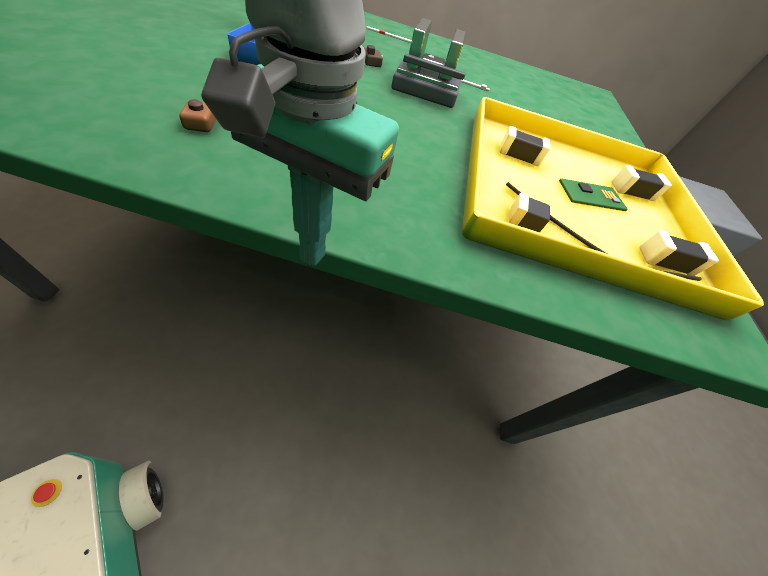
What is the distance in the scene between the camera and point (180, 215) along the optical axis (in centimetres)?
45.7

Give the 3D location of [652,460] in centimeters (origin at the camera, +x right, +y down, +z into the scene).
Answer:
(101.7, 65.3, 114.3)

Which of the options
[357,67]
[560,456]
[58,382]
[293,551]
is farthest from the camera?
[560,456]

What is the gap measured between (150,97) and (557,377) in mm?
1562

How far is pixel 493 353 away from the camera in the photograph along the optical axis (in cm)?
128.2

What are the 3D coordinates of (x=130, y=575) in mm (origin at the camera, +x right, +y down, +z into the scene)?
(-542, 615, 645)

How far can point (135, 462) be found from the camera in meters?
0.849

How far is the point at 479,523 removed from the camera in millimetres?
922

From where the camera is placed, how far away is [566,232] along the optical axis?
0.583 metres

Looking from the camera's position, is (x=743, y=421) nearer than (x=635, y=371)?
No

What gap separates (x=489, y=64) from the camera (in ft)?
3.695

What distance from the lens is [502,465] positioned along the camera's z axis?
1.030 metres

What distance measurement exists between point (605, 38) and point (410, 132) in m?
2.699

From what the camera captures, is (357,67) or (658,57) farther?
(658,57)

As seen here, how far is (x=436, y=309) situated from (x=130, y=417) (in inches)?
44.64

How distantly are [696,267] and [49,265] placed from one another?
1.922 m

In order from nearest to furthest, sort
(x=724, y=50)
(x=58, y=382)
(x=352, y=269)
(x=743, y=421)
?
(x=352, y=269)
(x=58, y=382)
(x=743, y=421)
(x=724, y=50)

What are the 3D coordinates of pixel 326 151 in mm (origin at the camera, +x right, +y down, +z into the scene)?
(-42, -100, 221)

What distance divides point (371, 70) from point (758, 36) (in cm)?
309.9

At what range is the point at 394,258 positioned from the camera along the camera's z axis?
1.528 feet

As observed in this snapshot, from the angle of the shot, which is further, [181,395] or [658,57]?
[658,57]

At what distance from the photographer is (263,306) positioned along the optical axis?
1.203 metres

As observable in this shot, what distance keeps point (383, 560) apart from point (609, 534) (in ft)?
2.435
